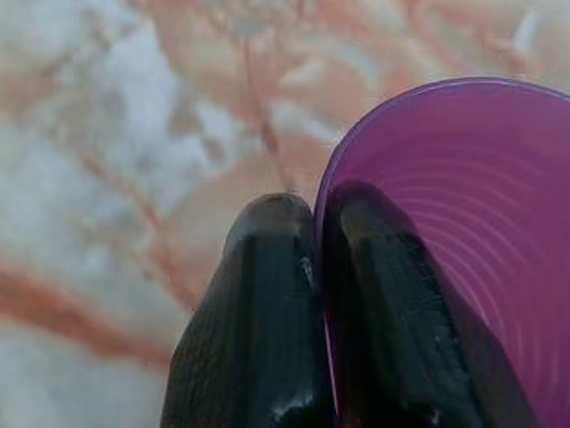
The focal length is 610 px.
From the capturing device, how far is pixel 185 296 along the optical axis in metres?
0.172

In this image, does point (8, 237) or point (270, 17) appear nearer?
point (8, 237)

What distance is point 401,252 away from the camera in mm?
71

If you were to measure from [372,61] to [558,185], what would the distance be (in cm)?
12.8

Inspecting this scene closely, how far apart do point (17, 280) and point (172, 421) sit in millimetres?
119

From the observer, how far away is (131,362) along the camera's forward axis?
160 millimetres

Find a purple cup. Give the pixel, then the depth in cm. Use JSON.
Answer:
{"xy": [547, 304], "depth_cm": 12.5}

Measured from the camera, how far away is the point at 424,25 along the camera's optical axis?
0.248 m

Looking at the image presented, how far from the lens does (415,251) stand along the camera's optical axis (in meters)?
0.071

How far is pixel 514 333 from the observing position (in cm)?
13.1

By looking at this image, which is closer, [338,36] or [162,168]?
[162,168]

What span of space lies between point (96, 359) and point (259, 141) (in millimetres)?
86

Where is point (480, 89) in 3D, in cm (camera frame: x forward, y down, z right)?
(11.5, -2.4, 3.7)

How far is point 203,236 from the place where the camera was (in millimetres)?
182

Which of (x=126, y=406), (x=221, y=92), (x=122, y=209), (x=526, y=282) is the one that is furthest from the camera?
(x=221, y=92)

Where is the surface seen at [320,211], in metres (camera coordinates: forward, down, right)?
(0.094, -0.001, 0.005)

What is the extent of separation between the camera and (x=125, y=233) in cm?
17.8
